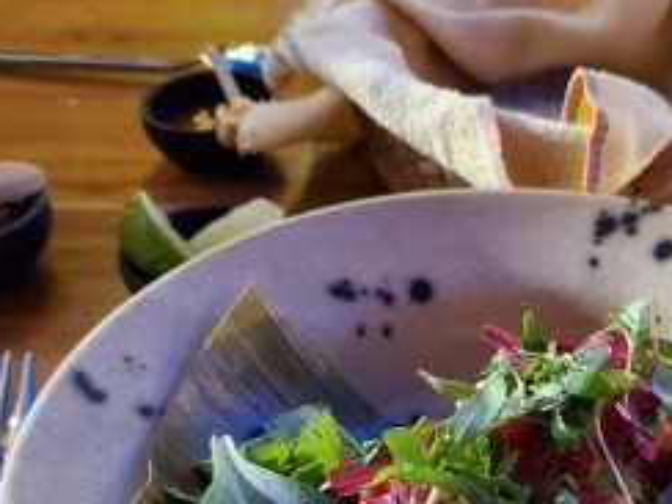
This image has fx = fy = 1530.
Prompt: What's the range from the camera to the metal spoon seen at [89, 61], in cm?
Response: 71.7

Prompt: how far the small black bowl seen at [185, 111] from the metal spoon seen at [89, 61]
I need it in cm.
Response: 7.8

Prompt: How far does the small black bowl seen at [185, 111] lie from the point of view of this shot, in cm?
Response: 67.3

